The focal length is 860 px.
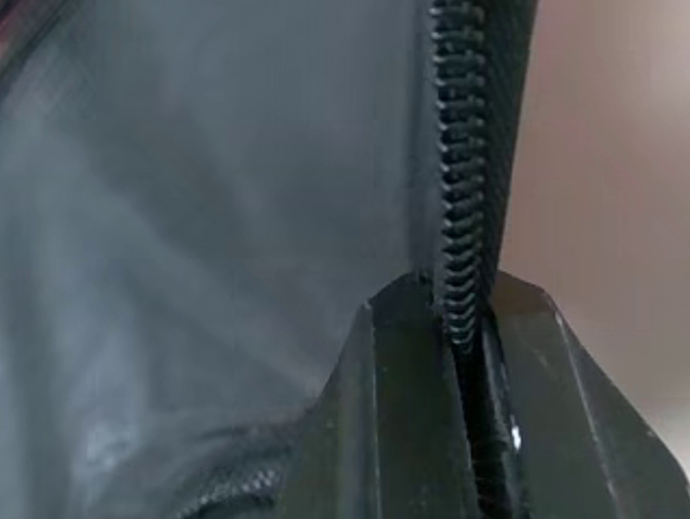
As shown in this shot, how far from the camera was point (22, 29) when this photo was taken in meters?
0.185

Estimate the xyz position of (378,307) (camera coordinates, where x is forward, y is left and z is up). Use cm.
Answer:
(8.0, -0.3, -0.4)

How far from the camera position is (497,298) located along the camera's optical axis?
3.09 inches

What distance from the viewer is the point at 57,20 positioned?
182mm

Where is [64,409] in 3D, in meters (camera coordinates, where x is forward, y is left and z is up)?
(0.161, 0.052, -0.028)

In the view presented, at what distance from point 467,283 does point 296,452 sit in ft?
0.068

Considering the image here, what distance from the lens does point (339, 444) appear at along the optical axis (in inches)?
2.66

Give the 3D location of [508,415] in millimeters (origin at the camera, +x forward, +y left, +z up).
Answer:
(68, -13, -12)

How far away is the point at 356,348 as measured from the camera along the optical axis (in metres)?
0.075

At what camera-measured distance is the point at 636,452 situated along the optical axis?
0.067 m

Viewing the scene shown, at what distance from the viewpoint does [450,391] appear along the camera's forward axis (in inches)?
2.74

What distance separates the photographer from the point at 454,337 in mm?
75

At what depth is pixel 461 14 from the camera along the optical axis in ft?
0.205
